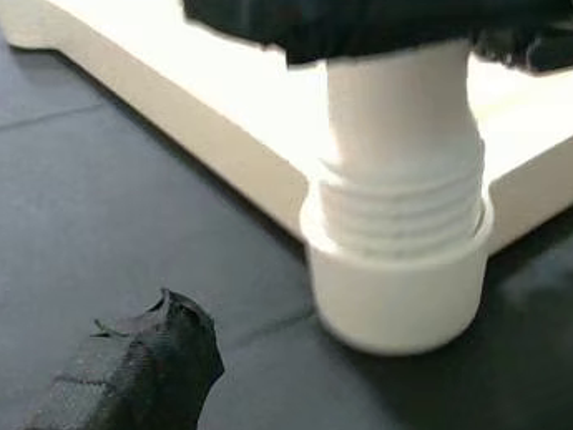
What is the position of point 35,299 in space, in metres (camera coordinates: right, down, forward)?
(-0.083, 0.029, 0.240)

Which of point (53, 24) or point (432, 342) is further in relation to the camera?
point (53, 24)

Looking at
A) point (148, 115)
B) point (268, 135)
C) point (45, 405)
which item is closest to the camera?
point (45, 405)

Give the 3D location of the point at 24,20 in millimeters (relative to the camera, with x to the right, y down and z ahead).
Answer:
(-149, -111, 420)

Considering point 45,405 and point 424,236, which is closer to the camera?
point 45,405

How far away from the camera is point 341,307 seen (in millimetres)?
192

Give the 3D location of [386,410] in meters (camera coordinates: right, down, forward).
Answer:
(0.027, 0.054, 0.181)

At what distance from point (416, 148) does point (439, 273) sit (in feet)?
0.122

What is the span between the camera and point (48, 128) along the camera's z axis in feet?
1.136

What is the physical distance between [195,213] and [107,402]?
0.200m

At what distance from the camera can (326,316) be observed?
0.202 m

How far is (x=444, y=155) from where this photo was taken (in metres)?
0.161

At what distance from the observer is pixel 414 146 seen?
0.517ft

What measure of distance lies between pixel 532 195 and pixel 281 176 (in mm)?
87

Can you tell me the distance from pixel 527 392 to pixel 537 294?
42 millimetres

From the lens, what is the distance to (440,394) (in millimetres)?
183

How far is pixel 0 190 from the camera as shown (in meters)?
0.303

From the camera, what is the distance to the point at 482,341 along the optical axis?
19.7 centimetres

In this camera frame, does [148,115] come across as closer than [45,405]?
No

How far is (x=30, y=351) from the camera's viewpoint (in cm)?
21.9

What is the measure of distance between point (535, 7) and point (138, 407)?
0.274 feet

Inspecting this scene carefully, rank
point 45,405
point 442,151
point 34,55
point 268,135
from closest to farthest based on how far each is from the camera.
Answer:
point 45,405
point 442,151
point 268,135
point 34,55

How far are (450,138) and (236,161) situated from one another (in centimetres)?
12.0
